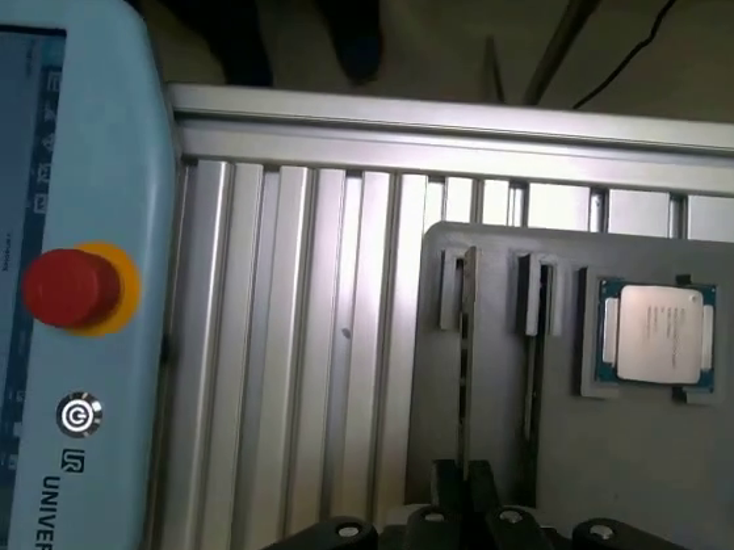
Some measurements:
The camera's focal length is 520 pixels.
Q: Quick check: width of the square CPU chip?
A: 0.6 centimetres B: 5.0 centimetres C: 1.2 centimetres D: 2.5 centimetres
A: B
